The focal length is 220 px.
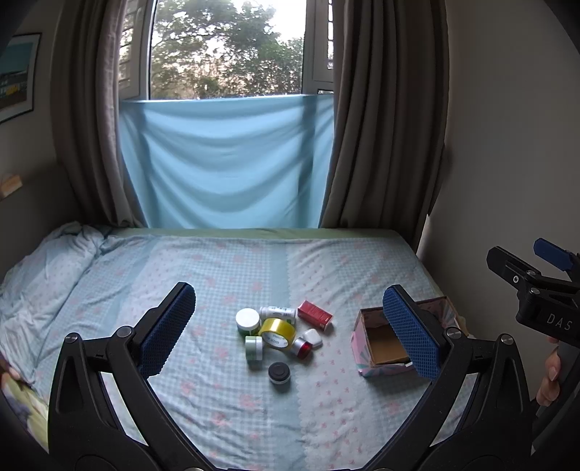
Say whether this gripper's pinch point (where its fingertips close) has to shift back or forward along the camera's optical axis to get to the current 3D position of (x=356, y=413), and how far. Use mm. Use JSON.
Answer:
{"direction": "forward", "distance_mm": 284}

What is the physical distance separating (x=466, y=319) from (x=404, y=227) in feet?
1.91

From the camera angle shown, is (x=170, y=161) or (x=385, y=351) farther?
(x=170, y=161)

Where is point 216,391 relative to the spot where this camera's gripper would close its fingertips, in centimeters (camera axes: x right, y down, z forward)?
(-19.8, 41.4, 33.3)

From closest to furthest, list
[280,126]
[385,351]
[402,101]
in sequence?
[385,351] < [402,101] < [280,126]

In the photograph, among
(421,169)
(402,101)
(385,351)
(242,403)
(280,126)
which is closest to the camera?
(242,403)

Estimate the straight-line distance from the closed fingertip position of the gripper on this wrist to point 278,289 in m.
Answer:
0.74

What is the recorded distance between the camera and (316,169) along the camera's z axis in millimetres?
1138

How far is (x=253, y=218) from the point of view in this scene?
126.1 centimetres

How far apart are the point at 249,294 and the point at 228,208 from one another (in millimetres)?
581

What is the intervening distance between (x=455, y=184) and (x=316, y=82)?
2.673 feet

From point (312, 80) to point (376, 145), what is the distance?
46.2 cm

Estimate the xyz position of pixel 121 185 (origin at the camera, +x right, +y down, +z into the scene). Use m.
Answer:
(-0.978, -0.238, 1.012)

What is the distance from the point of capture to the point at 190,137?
103.5 centimetres

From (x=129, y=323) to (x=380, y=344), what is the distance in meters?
0.87

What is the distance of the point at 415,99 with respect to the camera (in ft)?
2.41

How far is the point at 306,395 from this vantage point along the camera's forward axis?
1.561 feet

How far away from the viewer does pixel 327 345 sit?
0.63 m

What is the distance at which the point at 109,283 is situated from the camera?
0.74 meters

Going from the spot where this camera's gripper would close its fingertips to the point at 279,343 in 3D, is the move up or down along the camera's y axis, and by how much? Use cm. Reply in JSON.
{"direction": "down", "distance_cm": 31.3}

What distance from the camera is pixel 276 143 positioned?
3.508 feet

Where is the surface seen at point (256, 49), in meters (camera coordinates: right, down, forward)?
(-0.173, -0.930, 0.894)

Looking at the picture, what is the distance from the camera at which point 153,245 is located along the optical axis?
3.353 ft

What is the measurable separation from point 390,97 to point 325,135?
401 mm

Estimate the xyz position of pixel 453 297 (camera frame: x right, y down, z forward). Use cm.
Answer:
(72.3, 31.3, 75.4)

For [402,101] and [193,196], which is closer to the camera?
[402,101]

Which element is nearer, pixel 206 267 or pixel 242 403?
pixel 242 403
